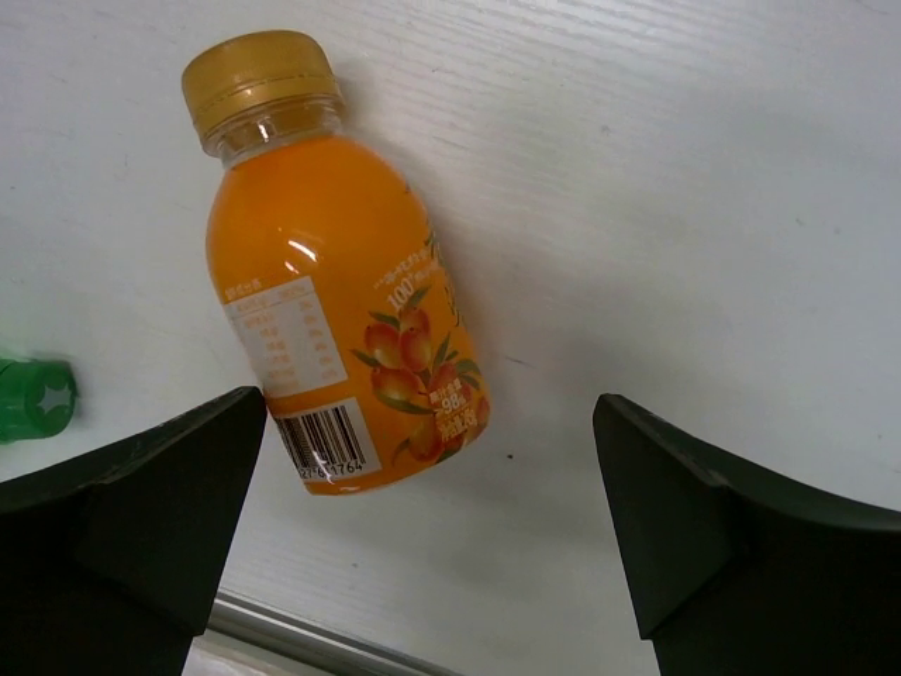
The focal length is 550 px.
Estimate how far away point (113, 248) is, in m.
0.202
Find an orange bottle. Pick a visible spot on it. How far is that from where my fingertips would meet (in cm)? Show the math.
Where the fingertips would meet: pixel (427, 408), depth ≈ 14.9 cm
Orange bottle: pixel (331, 324), depth ≈ 13.5 cm
Forward = object depth - fingertip depth = 13.5 - 14.9 = -1.4 cm
Right of the fingertips ≈ -2.3 cm
Down from the fingertips ≈ -2.2 cm
Total distance = sqrt(forward^2 + right^2 + down^2) = sqrt((-1.4)^2 + (-2.3)^2 + (-2.2)^2) = 3.5 cm
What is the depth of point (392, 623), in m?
0.248
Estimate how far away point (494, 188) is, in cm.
17.7
